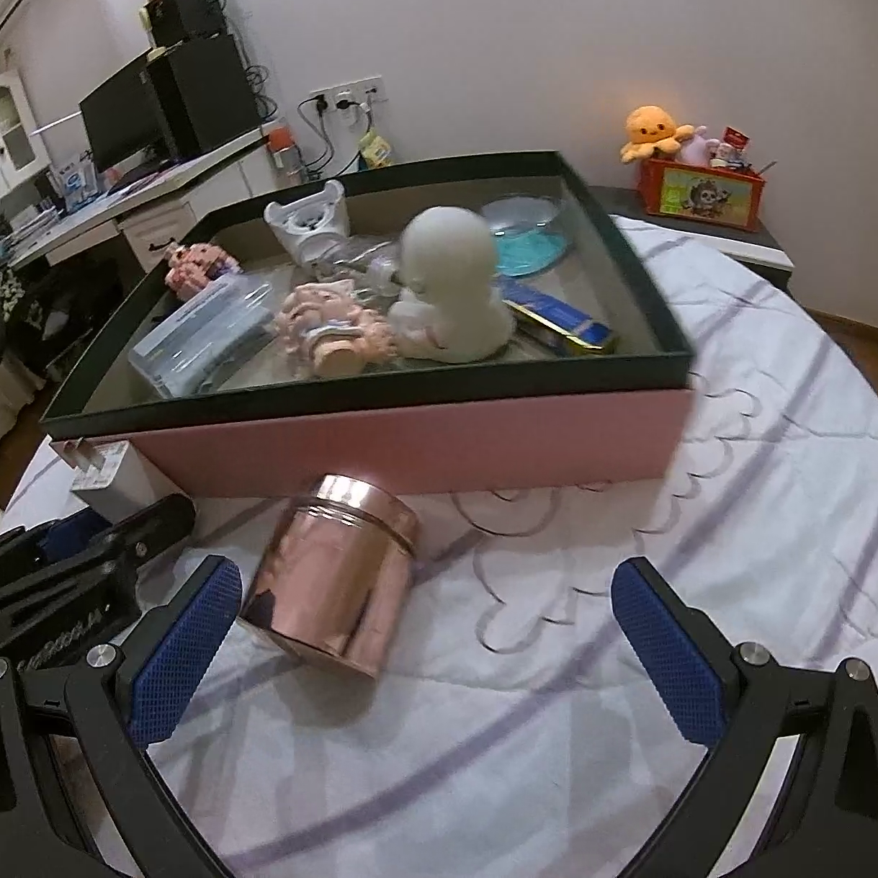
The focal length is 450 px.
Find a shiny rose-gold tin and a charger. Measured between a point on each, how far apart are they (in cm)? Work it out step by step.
Shiny rose-gold tin: at (336, 576), depth ≈ 11.4 cm
Charger: at (109, 475), depth ≈ 13.6 cm
Offset across the image ≈ 9.7 cm
Depth offset = 13.6 - 11.4 = 2.2 cm
Distance = √(offset across the image² + depth offset²) = √(9.7² + 2.2²) = 9.9 cm
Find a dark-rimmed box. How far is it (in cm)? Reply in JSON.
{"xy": [361, 396], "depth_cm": 13.1}
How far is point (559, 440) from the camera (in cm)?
13.7
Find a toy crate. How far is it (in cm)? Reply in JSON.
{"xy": [699, 194], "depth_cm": 82.9}
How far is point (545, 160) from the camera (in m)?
0.26
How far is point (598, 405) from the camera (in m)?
0.12
